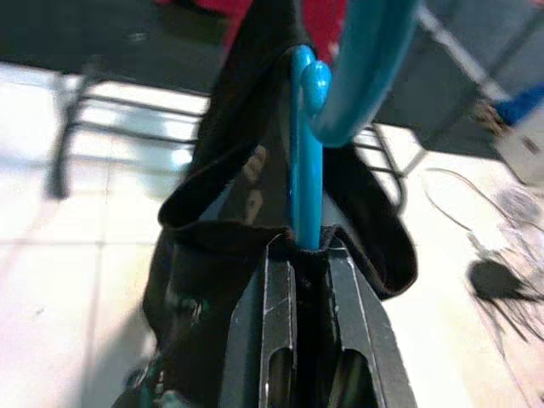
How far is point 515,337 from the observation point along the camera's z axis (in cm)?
104.8

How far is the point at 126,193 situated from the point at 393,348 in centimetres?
96.1

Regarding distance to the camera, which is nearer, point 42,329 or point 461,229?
point 42,329

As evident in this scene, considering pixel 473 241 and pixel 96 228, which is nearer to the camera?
pixel 96 228

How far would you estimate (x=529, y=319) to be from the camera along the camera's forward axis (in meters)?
1.107

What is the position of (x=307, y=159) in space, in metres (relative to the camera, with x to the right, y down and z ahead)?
(0.008, -0.011, 0.086)

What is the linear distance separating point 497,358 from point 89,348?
3.529 ft

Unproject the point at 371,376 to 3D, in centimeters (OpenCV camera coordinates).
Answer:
(1.7, 3.1, 6.1)

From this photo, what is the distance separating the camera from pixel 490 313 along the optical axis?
109.1 centimetres

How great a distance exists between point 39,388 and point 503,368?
1.147 meters

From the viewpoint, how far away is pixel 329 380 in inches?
2.71

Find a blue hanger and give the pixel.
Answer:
(304, 144)

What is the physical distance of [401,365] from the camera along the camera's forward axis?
0.207 feet

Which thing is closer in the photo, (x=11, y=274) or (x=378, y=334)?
(x=378, y=334)

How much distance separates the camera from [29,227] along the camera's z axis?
31.14 inches

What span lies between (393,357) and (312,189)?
0.042 m

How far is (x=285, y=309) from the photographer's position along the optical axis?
0.230ft

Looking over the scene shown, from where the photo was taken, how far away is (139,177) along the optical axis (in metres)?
0.968
